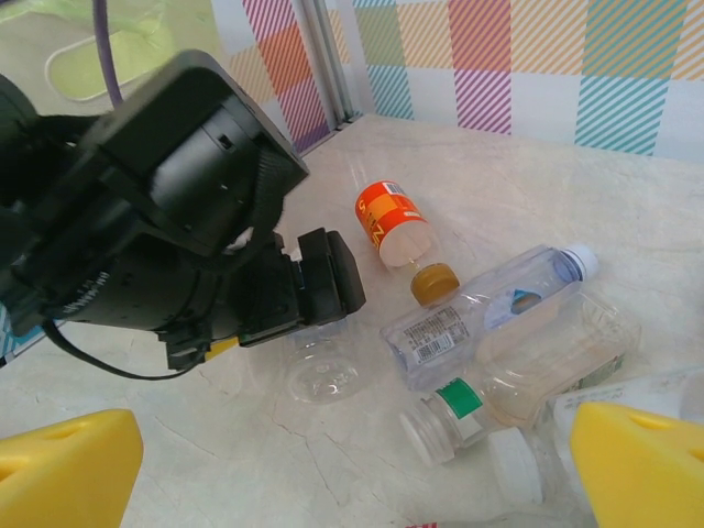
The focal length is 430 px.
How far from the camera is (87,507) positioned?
7.6 centimetres

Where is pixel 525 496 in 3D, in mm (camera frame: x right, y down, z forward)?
(93, 121, 224)

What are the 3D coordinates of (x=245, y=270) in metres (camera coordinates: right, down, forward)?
(-0.060, 0.003, 0.258)

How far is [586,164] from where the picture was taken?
496mm

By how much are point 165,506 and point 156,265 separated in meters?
0.230

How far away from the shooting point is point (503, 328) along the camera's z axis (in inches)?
12.13

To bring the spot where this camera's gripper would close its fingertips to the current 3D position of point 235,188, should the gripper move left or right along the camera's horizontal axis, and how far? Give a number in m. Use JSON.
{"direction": "left", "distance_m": 0.046}

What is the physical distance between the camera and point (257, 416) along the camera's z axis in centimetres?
36.0

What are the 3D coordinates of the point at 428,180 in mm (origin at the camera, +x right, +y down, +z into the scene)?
(105, -109, 555)

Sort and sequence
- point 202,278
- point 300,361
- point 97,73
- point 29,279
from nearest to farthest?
point 29,279 < point 202,278 < point 97,73 < point 300,361

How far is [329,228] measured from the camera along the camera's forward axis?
0.534 meters

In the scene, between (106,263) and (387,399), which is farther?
(387,399)

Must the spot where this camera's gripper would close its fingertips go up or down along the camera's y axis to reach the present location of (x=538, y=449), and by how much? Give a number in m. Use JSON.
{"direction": "down", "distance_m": 0.066}

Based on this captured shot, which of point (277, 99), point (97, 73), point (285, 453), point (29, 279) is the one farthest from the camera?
point (277, 99)

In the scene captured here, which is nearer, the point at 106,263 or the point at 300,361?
the point at 106,263

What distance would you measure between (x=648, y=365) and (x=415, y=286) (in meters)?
0.180

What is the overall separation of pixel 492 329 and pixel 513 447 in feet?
0.304

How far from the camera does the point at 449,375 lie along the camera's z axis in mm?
306

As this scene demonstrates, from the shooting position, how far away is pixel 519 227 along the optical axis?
0.448m

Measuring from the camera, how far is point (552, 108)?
0.540 meters

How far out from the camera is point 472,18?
0.545 metres

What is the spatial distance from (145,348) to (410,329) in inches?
11.83

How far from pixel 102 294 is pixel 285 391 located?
0.225m

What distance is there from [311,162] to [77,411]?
454 millimetres

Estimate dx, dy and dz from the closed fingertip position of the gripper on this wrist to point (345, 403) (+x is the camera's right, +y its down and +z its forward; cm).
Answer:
(-0.2, 7.6, 25.5)

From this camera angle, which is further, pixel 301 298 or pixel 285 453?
pixel 285 453

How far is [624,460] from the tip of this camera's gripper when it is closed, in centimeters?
5.1
